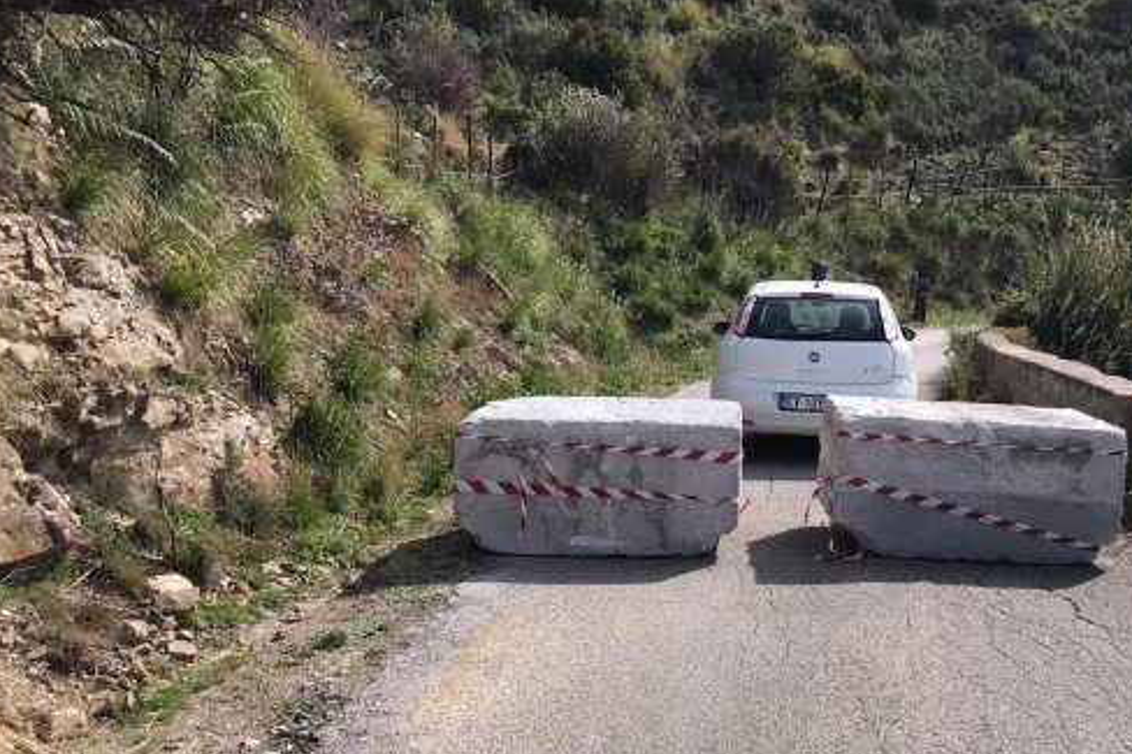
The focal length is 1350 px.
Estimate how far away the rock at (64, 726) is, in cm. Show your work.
Edge pixels: (37, 732), (85, 713)
True span ≈ 19.5 cm
Span in the image = √((85 - 37)² + (732 - 713)²) = 52 px
Depth = focal length × true span / span in the image = 1350 × 19.5 / 52 = 506.2 cm
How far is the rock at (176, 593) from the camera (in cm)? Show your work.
Edge pixels: (148, 591), (200, 591)
True span ≈ 24.8 cm
Span in the image = 200 - 148 = 52 px
Depth = focal length × true span / span in the image = 1350 × 24.8 / 52 = 643.8 cm
